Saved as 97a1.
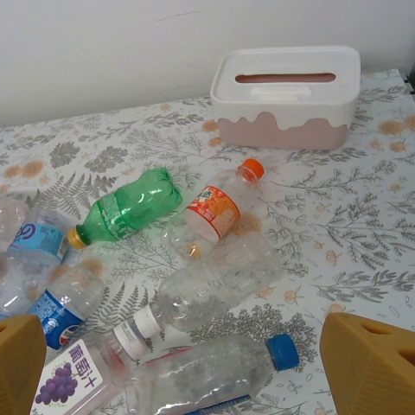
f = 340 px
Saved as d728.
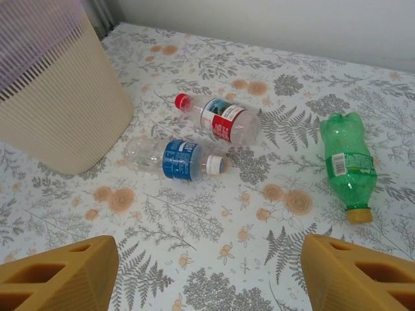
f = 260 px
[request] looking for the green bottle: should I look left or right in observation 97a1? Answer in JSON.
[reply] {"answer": "left"}
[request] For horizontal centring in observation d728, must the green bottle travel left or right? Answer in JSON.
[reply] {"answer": "left"}
